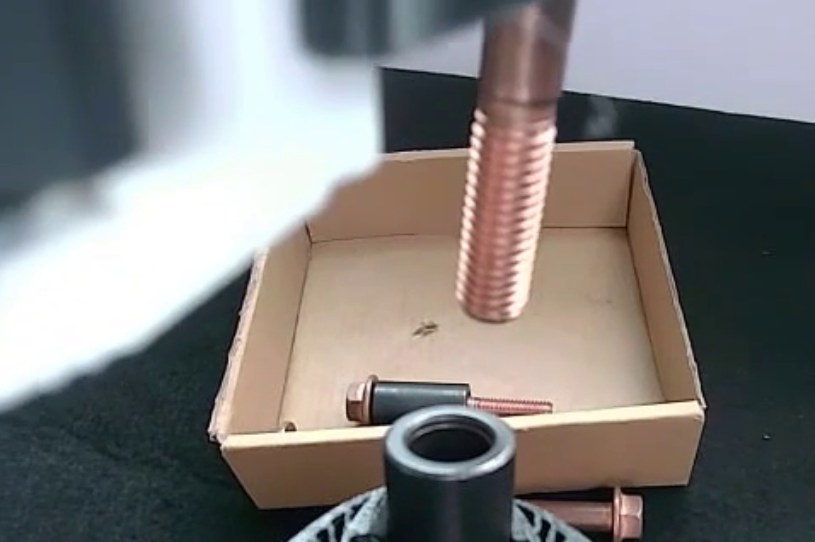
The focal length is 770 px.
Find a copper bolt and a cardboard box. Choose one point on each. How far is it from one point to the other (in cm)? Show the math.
Copper bolt: pixel (618, 517), depth ~ 24.8 cm
Cardboard box: pixel (348, 302), depth ~ 33.8 cm
Offset in the image plane ~ 12.7 cm
Depth offset = 33.8 - 24.8 = 9.0 cm
Straight-line distance = sqrt(offset in the image plane**2 + depth offset**2) = sqrt(12.7**2 + 9.0**2) = 15.6 cm
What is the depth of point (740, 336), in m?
0.319
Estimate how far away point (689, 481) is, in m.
0.277
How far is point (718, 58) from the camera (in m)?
0.401
